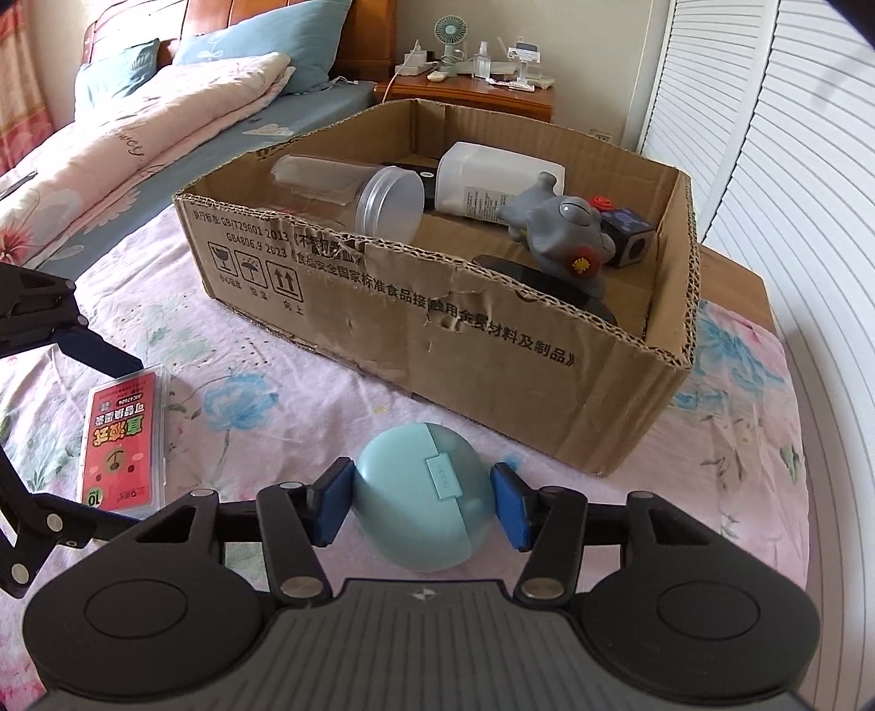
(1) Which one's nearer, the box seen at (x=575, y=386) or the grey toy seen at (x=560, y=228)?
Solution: I'd say the box.
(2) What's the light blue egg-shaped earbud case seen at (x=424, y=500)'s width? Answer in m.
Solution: It measures about 0.046 m.
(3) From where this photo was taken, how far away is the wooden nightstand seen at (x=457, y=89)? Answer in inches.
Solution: Close to 33.8 in.
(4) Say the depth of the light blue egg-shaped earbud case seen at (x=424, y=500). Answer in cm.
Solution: I'd say 12.6 cm.
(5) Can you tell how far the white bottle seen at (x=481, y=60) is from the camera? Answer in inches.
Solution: It's about 36.8 in away.
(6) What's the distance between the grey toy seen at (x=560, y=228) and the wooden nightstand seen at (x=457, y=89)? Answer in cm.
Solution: About 94.8 cm.
